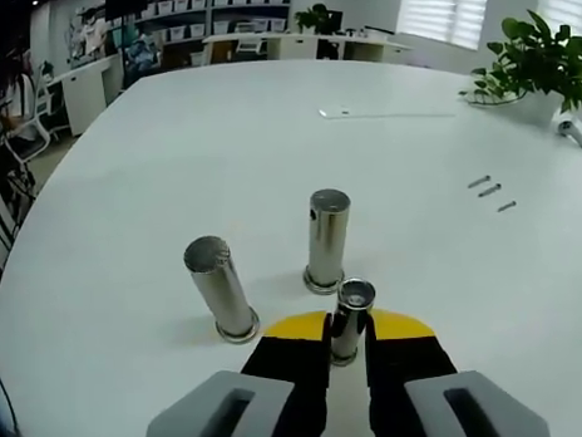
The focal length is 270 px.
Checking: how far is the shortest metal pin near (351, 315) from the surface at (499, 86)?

77.9 centimetres

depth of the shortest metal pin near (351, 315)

9.6 centimetres

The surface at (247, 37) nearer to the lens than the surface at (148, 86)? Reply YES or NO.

NO

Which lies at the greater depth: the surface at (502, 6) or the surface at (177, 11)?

the surface at (177, 11)

